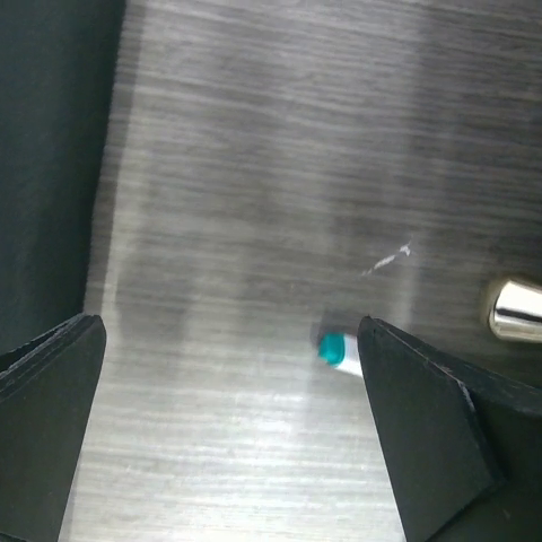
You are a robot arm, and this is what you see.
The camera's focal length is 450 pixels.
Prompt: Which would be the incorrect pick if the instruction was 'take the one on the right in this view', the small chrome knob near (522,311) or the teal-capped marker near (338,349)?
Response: the teal-capped marker

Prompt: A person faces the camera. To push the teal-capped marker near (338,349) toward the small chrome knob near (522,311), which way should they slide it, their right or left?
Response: left

